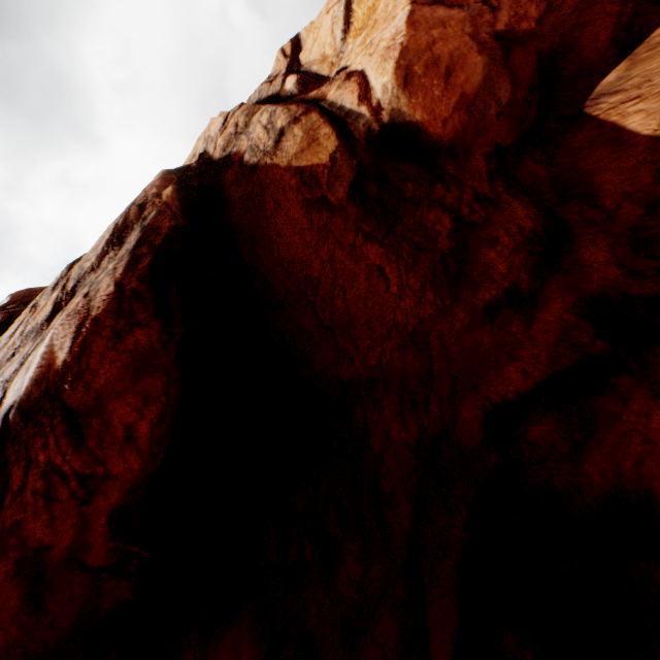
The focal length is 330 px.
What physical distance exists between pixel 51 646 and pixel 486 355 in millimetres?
4742

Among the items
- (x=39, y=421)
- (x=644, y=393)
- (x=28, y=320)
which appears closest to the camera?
(x=644, y=393)

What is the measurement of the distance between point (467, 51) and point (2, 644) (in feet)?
23.6

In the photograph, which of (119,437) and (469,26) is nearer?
(119,437)

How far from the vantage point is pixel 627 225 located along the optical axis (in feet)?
10.2

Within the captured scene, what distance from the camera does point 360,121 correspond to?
4.15 meters

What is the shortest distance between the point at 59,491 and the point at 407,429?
3283 millimetres

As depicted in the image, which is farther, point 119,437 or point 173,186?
point 173,186

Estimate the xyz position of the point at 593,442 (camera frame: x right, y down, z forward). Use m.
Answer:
(1.90, 0.81, 2.38)

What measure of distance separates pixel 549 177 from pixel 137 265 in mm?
4713

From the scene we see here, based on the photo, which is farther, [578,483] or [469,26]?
[469,26]

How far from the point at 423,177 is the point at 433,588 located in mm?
4129

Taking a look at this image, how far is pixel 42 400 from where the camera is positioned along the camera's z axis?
317 centimetres

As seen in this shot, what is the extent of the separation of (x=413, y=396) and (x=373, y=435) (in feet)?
1.93

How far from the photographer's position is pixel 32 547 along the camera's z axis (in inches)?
112

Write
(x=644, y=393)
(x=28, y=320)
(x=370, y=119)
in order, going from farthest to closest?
(x=28, y=320)
(x=370, y=119)
(x=644, y=393)

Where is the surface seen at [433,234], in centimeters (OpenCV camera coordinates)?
(120, -110, 382)

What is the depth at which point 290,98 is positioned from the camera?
6.00m

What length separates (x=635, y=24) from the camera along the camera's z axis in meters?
3.42

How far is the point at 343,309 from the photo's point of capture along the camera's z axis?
152 inches

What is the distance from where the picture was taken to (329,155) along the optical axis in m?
4.19

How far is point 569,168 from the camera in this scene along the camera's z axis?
348 cm

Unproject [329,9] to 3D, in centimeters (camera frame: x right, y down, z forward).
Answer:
(-1, -583, 601)
